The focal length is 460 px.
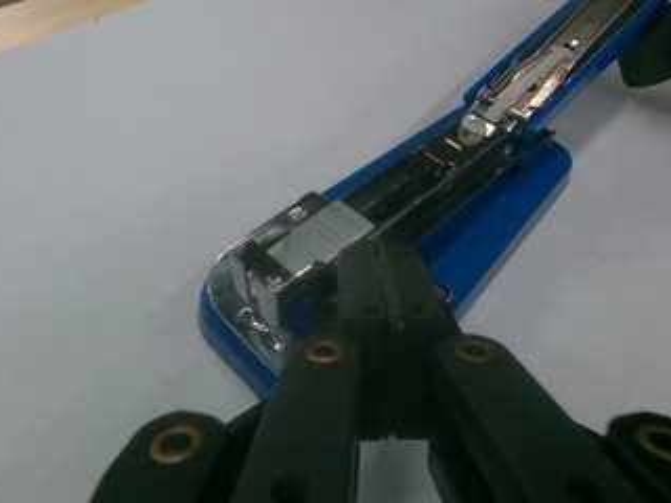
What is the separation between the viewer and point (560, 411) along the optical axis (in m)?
0.058

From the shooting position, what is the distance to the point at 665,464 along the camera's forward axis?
0.054 metres

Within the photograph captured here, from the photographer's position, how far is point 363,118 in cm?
18.8

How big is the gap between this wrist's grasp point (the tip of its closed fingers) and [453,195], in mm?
37

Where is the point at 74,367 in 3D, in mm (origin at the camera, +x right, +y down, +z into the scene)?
(-69, 31, 119)

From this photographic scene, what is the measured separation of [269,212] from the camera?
0.508ft

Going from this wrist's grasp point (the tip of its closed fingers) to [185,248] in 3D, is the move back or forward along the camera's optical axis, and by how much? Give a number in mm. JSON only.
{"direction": "forward", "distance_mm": 31}

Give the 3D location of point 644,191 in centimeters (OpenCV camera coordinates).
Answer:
(11.3, -2.2, 16.6)

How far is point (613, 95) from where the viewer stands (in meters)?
0.203

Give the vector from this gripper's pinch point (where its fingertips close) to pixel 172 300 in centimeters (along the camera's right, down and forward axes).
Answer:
(-5.6, 0.7, 1.9)

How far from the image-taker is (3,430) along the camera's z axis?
10.9 cm

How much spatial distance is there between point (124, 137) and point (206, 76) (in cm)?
5.0

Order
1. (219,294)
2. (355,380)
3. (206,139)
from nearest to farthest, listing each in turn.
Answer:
1. (355,380)
2. (219,294)
3. (206,139)

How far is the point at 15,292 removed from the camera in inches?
5.22

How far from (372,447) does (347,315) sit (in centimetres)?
5.1

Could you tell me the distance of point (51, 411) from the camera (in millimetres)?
112

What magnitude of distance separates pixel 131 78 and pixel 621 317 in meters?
0.211

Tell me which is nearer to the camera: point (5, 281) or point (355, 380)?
point (355, 380)

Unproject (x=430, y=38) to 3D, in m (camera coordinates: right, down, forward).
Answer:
(0.048, -0.107, 0.229)

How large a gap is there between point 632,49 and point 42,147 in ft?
0.763

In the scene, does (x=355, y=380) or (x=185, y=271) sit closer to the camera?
(x=355, y=380)

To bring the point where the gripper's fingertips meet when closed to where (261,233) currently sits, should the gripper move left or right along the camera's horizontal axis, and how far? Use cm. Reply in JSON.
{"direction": "left", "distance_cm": 2.5}

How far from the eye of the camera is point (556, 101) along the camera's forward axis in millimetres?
148

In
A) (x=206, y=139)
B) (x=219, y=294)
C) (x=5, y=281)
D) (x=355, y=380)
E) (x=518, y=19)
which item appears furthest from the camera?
(x=518, y=19)

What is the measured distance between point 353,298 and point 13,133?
6.74 inches

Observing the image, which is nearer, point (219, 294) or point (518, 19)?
point (219, 294)

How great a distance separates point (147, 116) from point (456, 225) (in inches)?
5.20
